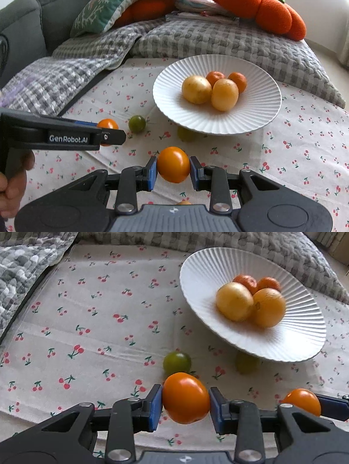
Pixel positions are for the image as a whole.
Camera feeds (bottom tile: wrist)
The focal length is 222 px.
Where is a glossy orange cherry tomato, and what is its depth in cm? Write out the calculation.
Location: (185, 398)
Endpoints: (185, 373), (185, 424)
Apparent size = 424 - 373 = 51 px
True size: about 3.3 cm
Depth = focal length * true size / apparent size = 222 * 3.3 / 51 = 14.4 cm
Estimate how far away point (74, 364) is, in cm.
19.9
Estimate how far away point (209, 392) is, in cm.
13.9
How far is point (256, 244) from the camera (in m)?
0.364
